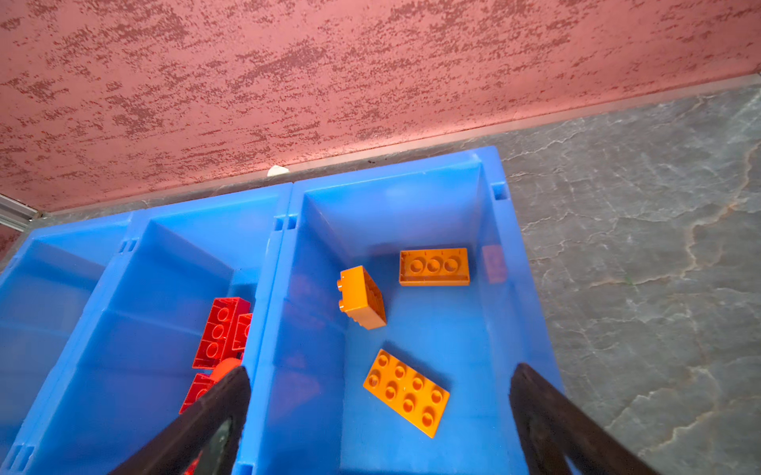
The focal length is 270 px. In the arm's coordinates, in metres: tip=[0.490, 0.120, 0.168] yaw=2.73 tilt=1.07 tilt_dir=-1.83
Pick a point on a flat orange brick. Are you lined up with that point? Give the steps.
Flat orange brick: at (406, 393)
Where the gripper would land if lowered vertically: (422, 400)
Error right in the picture ≈ -0.012 m
Error up in the picture ≈ 0.005 m
Picture right, in the arm's axes = (cos(yaw), sin(yaw)) = (cos(2.73), sin(2.73)) = (-0.916, 0.400)
Picture up, in the arm's axes = (-sin(yaw), cos(yaw)) = (-0.400, -0.916)
Move = error right × picture right + error up × picture up = -0.012 × (-0.916, 0.400) + 0.005 × (-0.400, -0.916) = (0.009, -0.009) m
Target = tip + move = (0.490, 0.120) + (0.009, -0.009) = (0.499, 0.111) m
Length of the move = √(0.009² + (-0.009)²) = 0.013 m
Lined up (within 0.02 m)? 0.013 < 0.02, so yes
